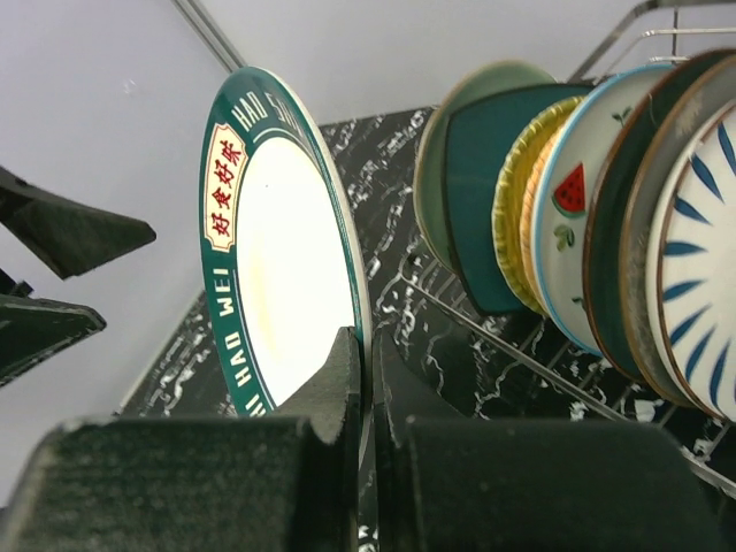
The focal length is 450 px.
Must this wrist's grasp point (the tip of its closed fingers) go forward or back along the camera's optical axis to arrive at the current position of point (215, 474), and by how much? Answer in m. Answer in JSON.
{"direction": "back", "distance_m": 0.118}

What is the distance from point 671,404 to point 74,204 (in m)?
0.446

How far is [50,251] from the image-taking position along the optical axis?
11.44 inches

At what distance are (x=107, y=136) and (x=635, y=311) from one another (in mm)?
790

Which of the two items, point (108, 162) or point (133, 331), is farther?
point (133, 331)

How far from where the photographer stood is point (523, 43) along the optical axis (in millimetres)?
609

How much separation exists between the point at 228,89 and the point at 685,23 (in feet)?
1.689

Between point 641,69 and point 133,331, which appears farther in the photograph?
point 133,331

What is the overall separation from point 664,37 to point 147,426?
0.679 m

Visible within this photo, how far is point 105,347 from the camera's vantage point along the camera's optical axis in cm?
75.5

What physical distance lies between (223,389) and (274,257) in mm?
427

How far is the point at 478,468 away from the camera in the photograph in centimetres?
3.1

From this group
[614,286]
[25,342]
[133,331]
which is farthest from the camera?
[133,331]

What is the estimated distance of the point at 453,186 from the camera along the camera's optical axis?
0.355 metres

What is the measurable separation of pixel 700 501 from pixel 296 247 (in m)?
0.201

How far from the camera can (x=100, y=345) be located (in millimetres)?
748

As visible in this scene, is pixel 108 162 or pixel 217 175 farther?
pixel 108 162

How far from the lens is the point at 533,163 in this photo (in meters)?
0.329

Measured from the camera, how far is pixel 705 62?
24.0cm

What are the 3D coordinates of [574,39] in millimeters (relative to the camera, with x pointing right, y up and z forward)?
(261, 312, 576)

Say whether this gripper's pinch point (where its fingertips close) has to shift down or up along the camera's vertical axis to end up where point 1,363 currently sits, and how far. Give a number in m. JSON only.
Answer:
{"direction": "down", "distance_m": 0.021}

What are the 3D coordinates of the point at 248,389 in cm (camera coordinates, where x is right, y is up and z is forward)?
(-7.5, -6.6, 27.4)

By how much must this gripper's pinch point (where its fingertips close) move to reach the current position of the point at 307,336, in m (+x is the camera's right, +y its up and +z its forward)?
(-0.030, -0.008, 0.073)

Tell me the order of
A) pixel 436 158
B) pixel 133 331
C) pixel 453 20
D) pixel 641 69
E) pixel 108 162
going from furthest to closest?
pixel 133 331
pixel 108 162
pixel 453 20
pixel 436 158
pixel 641 69

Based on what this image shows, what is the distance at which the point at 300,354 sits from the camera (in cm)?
23.1

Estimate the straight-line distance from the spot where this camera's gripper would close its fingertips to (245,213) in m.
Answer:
0.145

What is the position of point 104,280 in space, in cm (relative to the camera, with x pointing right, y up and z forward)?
(-44.7, 0.2, 74.3)
